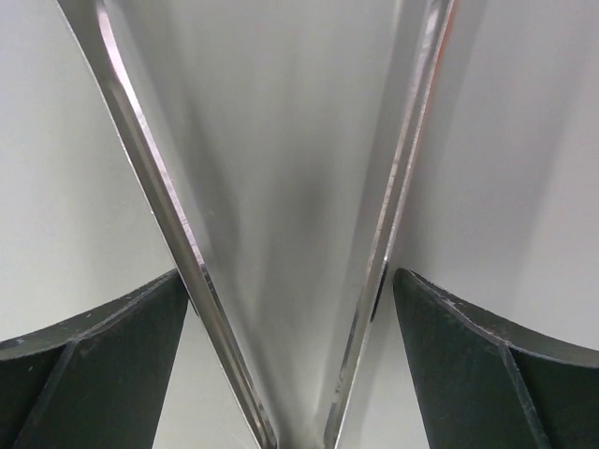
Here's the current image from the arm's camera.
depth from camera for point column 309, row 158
around 14.2 cm
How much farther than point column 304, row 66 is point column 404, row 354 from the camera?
around 2.4 cm
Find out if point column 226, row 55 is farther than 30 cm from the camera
no
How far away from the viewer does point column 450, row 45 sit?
around 13.1 cm
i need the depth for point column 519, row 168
around 13.9 cm
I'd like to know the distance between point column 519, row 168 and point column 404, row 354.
around 8.9 cm
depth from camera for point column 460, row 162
around 14.0 cm
